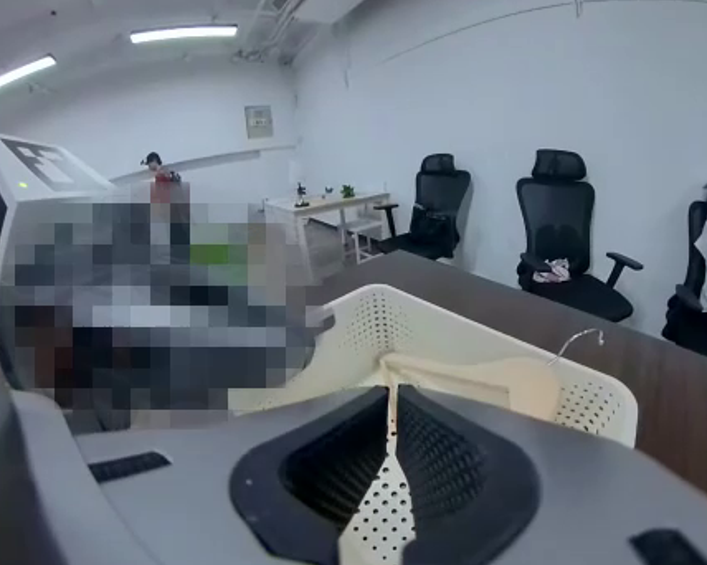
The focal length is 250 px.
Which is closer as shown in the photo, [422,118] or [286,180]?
[422,118]

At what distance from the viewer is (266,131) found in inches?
157.63

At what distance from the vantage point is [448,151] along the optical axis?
1844mm

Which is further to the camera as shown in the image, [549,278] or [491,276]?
[491,276]

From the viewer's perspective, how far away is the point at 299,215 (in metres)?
2.015

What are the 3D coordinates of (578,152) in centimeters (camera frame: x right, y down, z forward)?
(133.9, -78.7, 101.5)

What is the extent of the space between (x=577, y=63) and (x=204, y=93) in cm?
475.3

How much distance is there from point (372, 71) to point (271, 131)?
2504mm

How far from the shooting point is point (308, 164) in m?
4.181

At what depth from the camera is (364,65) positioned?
228.0 centimetres

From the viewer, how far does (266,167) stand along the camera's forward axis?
4.294 metres

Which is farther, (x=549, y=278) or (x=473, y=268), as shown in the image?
(x=473, y=268)

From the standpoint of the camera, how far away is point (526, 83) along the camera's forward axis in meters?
1.105

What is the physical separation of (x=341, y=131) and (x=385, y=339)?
3.407 meters

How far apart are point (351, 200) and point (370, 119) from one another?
1.178 metres

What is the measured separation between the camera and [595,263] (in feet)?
3.732

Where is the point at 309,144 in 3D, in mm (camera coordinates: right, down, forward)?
(-806, -2322, 3928)

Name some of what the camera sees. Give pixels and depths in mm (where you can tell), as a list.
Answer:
- hanger (498, 380)
- basket (597, 402): 163 mm
